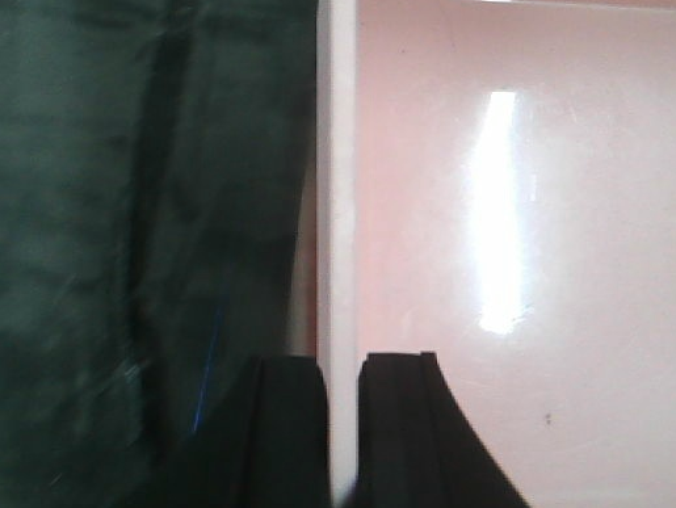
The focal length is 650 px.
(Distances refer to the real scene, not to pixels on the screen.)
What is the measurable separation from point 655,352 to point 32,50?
26.8 cm

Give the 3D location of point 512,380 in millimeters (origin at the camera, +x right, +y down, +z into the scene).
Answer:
(53, 38, 198)

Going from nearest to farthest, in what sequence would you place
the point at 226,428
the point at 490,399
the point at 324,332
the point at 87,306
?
1. the point at 226,428
2. the point at 324,332
3. the point at 490,399
4. the point at 87,306

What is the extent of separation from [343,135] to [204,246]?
6.17 inches

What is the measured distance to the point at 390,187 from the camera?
0.660 ft

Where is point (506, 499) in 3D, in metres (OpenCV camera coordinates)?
(0.019, 0.028, 0.076)

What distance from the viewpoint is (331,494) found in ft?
0.268

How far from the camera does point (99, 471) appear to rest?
235mm

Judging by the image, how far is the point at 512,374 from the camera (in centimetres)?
19.8

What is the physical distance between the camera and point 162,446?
0.241 m

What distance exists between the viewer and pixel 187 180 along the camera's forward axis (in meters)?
0.267

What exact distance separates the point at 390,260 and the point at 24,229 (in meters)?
0.150

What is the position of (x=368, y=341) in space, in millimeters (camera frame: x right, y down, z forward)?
(9, 27, 201)

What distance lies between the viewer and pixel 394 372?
100 mm

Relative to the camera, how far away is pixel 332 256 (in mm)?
116

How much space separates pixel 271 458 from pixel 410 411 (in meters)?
0.020

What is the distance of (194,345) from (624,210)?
0.524 ft

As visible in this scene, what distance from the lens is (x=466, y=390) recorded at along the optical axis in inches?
7.67

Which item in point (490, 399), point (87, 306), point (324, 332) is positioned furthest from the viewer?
point (87, 306)

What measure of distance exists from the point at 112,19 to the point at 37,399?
16.3 centimetres

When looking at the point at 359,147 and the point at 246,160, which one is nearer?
the point at 359,147

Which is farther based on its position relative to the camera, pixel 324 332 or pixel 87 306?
pixel 87 306

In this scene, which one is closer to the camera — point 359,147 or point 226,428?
point 226,428
